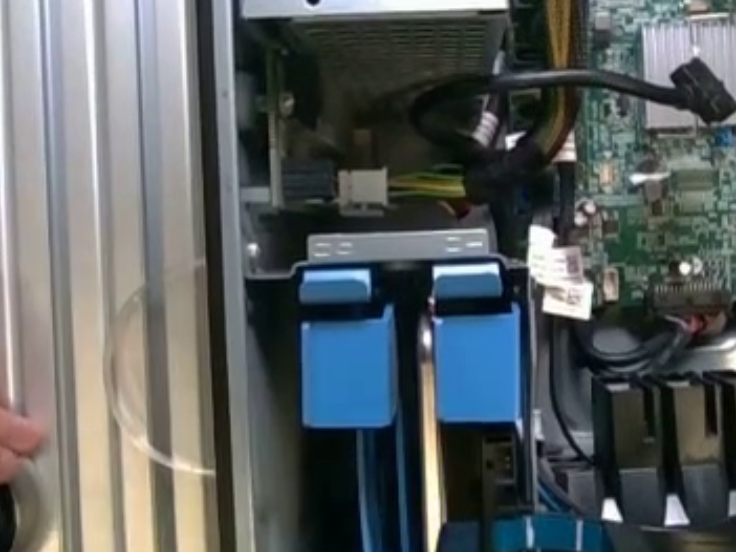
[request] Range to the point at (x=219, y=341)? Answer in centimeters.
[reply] 19.4 centimetres
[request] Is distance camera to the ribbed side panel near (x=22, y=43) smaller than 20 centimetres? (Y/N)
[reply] N
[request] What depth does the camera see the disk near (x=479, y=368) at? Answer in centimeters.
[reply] 20.2 centimetres
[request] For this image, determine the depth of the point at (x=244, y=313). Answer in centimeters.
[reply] 19.4 centimetres
